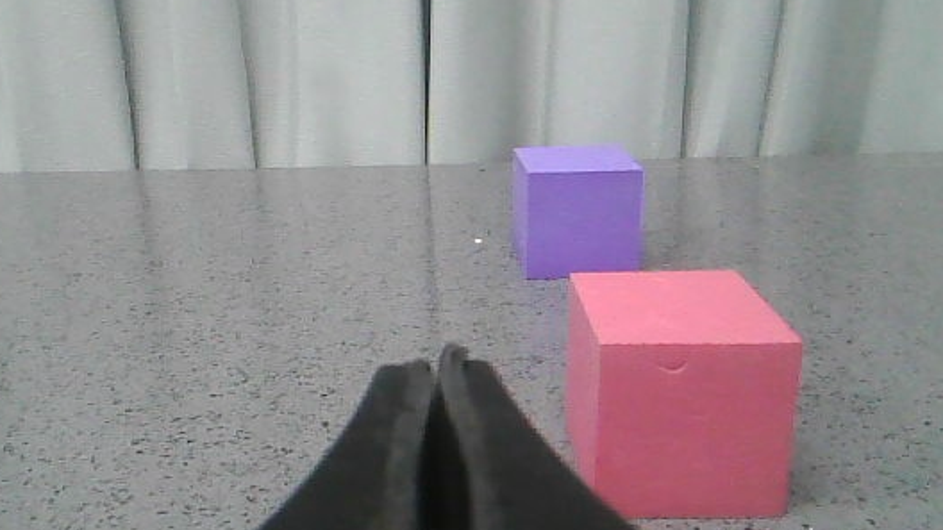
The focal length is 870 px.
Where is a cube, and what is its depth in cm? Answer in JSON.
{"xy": [683, 373], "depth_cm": 26.0}
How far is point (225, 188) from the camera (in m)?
0.677
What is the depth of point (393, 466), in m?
0.089
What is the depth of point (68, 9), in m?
0.685
